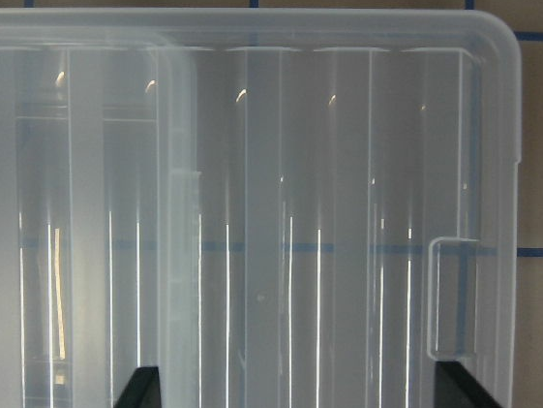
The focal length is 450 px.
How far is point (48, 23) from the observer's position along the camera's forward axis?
0.32 metres

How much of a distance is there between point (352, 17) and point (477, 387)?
10.91 inches

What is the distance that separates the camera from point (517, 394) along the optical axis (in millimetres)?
516

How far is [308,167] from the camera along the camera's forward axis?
498 millimetres

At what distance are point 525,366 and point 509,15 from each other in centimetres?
39.5

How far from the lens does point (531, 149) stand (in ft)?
1.67

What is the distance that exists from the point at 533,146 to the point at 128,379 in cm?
51.8

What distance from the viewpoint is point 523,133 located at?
0.51 metres

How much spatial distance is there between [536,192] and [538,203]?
1.2 cm

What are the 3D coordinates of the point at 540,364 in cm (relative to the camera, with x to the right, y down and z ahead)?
(30.8, 18.4, 51.7)

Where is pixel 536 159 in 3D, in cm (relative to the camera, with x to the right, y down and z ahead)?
(29.7, -5.0, 51.1)

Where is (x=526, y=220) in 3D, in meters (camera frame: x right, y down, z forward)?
(0.286, 0.019, 0.512)

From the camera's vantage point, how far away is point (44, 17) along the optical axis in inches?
12.41

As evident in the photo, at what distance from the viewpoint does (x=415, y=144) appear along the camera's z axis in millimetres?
503

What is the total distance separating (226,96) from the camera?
0.49 m

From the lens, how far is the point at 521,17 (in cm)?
50.6
